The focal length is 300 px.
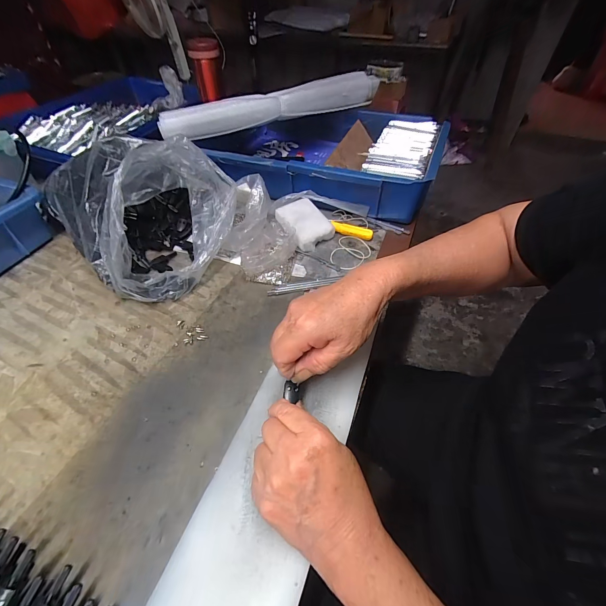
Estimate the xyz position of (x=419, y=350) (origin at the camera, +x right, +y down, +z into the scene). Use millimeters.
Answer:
(407, 167, 1049)

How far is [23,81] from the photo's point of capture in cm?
136.8

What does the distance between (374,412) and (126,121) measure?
707 millimetres

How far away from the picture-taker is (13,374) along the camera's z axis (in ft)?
1.058

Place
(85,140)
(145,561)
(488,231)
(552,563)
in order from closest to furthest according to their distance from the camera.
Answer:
(552,563) < (145,561) < (488,231) < (85,140)

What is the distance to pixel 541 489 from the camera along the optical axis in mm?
189

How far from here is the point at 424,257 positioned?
0.909ft

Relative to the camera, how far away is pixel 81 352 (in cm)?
34.0

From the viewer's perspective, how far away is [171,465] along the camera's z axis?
0.858ft

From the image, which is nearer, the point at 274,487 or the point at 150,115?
the point at 274,487

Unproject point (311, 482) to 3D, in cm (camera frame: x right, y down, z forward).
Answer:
(0.6, 11.9, 19.8)

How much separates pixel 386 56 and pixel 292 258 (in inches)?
59.00

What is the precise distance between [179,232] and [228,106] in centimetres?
24.8

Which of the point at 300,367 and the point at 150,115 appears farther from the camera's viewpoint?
the point at 150,115

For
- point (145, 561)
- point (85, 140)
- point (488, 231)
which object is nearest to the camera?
point (145, 561)

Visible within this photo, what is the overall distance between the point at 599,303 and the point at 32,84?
2.094 m

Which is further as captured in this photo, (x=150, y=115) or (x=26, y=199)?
(x=150, y=115)

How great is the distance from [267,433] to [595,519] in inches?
7.78

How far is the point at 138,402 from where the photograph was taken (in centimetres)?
30.0

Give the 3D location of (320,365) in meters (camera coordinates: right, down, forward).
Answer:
(0.015, 0.052, 0.249)

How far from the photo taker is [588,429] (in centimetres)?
18.2

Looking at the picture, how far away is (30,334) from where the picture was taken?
1.171ft

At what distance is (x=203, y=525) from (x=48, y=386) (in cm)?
22.2
